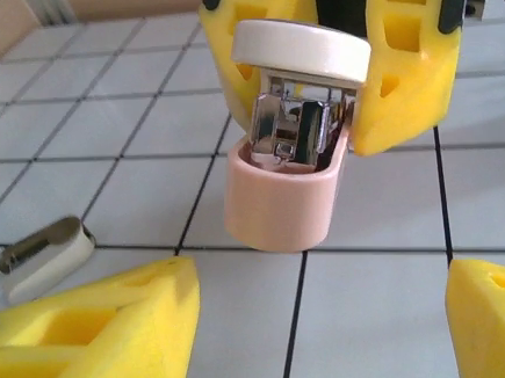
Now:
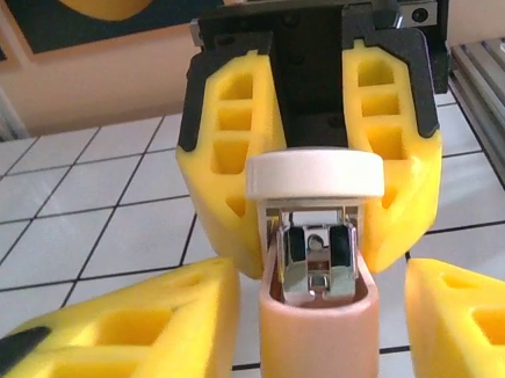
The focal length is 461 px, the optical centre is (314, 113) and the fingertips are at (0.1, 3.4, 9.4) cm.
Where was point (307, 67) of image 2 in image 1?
out of view
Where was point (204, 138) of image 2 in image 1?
[228, 0]
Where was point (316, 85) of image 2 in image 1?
out of view
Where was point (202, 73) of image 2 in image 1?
out of view
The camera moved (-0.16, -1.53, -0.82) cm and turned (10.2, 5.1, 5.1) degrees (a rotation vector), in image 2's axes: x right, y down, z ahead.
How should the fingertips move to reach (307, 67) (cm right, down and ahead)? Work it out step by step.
In image 1: out of view, so can't triangulate
Depth ≈ 17.2 cm
Right of the camera = (x - centre x) · depth / focal length = (307 - 314) · 17.2 / 461 = -0.3 cm
Down from the camera = (y - centre y) · depth / focal length = (67 - 113) · 17.2 / 461 = -1.7 cm
Offset = (right, down, depth) - fingertips = (-0.3, -1.7, 17.2) - (0.1, 3.4, 9.4) = (-0.4, -5.1, 7.8) cm
Would the fingertips close on that exact spot? no
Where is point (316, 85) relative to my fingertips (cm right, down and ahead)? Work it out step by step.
In image 1: out of view, so can't triangulate
Depth ≈ 17.7 cm
Right of the camera = (x - centre x) · depth / focal length = (316 - 314) · 17.7 / 461 = 0.1 cm
Down from the camera = (y - centre y) · depth / focal length = (85 - 113) · 17.7 / 461 = -1.1 cm
Offset = (right, down, depth) - fingertips = (0.1, -1.1, 17.7) - (0.1, 3.4, 9.4) = (0.0, -4.5, 8.3) cm
Would the fingertips close on that exact spot? no
